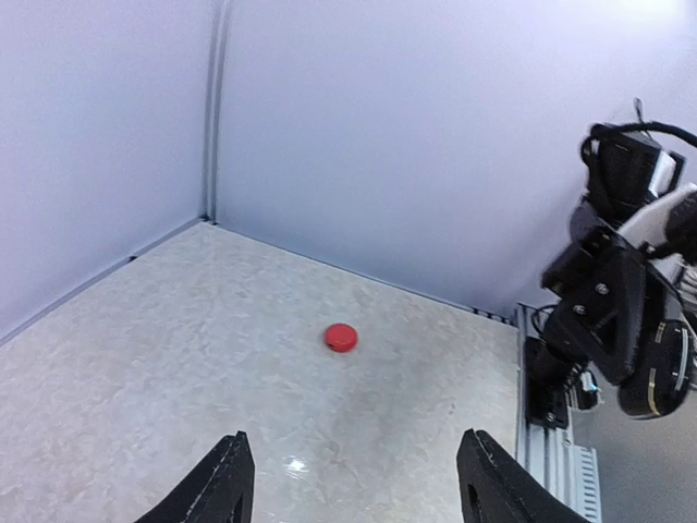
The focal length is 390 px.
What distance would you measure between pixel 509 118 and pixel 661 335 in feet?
1.789

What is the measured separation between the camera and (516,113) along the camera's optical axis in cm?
58.9

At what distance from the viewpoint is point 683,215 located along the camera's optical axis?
6.45 inches

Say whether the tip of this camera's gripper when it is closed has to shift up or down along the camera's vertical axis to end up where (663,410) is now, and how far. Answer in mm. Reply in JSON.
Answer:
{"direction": "down", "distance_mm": 19}

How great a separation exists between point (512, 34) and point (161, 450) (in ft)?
2.561

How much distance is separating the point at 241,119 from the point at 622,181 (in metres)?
0.732

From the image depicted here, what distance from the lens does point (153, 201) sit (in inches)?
27.74

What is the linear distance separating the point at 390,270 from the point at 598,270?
60.1 cm

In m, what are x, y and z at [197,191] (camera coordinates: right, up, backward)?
(-0.352, 0.164, -0.836)

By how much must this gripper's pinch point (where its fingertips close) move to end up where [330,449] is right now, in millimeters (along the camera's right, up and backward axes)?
(-23, -161, -307)

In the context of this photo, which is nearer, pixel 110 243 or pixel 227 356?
pixel 227 356

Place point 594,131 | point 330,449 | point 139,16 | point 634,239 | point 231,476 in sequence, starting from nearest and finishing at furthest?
point 231,476 → point 634,239 → point 594,131 → point 330,449 → point 139,16

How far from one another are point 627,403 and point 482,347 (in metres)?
0.471

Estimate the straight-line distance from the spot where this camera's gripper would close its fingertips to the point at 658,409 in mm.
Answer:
148

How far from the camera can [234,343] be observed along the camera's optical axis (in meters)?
0.521

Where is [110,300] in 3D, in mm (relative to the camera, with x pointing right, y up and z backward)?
(-390, -62, -543)

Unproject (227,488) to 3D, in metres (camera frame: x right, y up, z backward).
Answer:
(-0.028, -0.052, -0.075)

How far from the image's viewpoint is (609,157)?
0.248 metres

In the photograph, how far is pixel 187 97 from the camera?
69.3 cm

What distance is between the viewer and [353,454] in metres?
0.399

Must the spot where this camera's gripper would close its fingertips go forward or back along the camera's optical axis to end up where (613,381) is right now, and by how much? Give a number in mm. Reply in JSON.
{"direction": "forward", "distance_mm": 65}

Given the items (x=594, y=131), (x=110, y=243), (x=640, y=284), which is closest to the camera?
(x=640, y=284)

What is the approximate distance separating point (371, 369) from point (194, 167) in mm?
588

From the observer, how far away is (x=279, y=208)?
831 mm

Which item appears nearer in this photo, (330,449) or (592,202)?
(592,202)

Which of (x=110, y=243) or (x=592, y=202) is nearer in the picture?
(x=592, y=202)

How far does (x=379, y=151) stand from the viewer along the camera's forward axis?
2.315 ft
